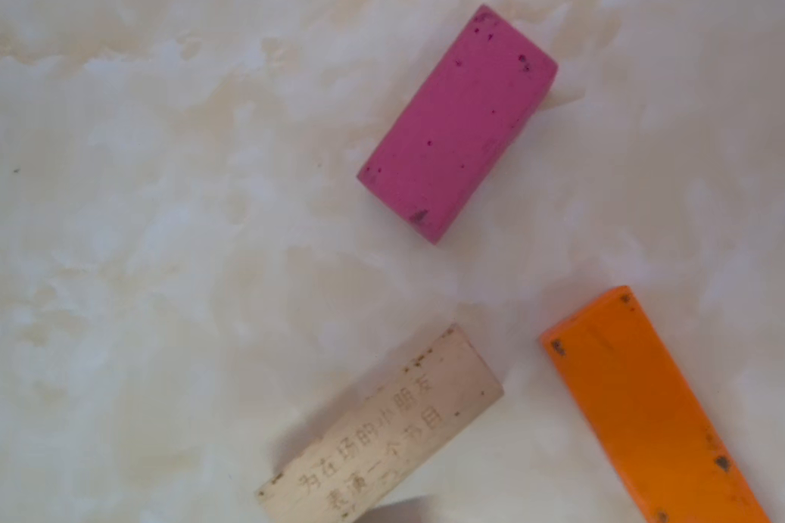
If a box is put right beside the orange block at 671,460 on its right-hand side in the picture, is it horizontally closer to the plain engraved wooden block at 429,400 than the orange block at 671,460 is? no
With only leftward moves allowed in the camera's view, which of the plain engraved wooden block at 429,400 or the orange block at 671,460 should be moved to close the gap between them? the orange block
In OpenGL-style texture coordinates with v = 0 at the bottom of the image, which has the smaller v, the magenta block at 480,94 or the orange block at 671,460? the orange block
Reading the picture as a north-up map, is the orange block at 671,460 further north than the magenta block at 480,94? no
